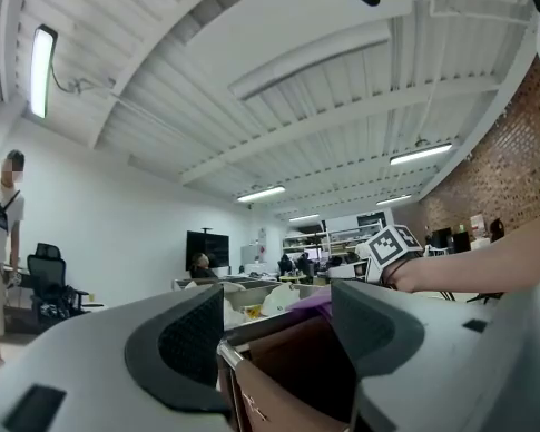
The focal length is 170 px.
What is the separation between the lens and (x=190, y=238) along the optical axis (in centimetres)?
293.6

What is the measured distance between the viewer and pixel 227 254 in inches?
154.89

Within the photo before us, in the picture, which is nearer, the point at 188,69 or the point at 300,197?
the point at 188,69

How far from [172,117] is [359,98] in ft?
7.959

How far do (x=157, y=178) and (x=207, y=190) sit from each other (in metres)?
1.332

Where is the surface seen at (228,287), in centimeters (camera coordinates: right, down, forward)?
(-16.7, 29.1, 65.2)

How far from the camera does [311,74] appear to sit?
53.47 inches

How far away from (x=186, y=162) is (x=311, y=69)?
259.1 cm

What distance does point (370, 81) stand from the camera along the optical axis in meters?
1.372

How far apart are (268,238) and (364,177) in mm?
3280

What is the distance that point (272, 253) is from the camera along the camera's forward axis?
5169 millimetres

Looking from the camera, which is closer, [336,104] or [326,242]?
[336,104]

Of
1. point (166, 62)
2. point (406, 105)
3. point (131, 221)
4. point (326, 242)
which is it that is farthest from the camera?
point (326, 242)

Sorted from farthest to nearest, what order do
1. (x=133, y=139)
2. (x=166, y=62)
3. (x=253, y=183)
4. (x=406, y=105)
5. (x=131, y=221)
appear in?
1. (x=253, y=183)
2. (x=131, y=221)
3. (x=133, y=139)
4. (x=406, y=105)
5. (x=166, y=62)

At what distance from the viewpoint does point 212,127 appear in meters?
2.099

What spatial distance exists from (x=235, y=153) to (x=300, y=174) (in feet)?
5.615

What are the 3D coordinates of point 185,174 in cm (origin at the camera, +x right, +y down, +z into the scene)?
(-176.5, -84.2, 322.8)

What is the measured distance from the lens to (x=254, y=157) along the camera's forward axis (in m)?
2.926

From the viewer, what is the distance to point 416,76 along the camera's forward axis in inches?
45.31

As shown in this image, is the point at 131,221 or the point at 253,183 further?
the point at 253,183

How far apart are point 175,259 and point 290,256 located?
3.345 m

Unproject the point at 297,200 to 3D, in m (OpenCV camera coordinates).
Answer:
(0.825, -0.444, 4.907)

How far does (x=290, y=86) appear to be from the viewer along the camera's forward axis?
1.517 metres
